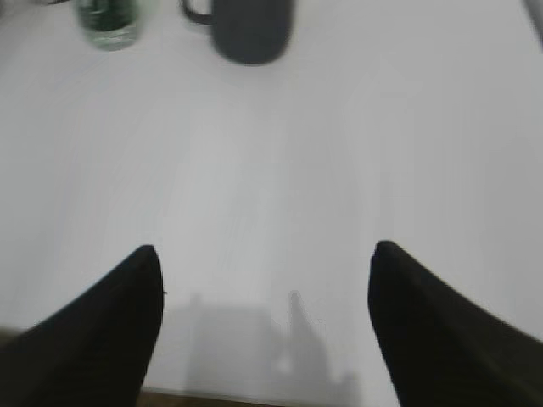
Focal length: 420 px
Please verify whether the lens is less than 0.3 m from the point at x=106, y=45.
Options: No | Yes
No
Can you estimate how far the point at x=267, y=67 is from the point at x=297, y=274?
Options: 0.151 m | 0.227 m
0.227 m
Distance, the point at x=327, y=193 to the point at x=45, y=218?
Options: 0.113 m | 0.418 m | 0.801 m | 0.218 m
0.218 m
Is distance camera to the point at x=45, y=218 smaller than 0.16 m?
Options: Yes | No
No
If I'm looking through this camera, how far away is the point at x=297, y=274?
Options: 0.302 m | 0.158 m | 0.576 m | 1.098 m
0.302 m
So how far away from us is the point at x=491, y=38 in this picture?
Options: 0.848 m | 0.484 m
0.484 m
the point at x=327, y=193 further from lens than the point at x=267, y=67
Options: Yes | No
No
